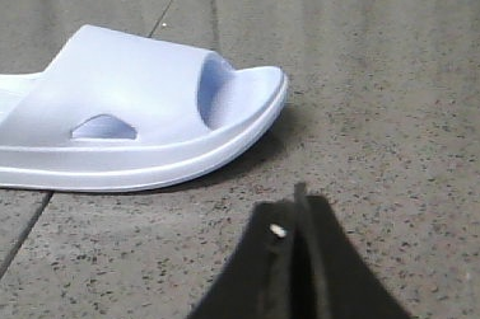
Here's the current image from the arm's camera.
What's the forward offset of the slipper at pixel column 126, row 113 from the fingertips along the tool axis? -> about 0.184m
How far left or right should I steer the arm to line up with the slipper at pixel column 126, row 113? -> left 0.080m
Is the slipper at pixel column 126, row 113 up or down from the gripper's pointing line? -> down
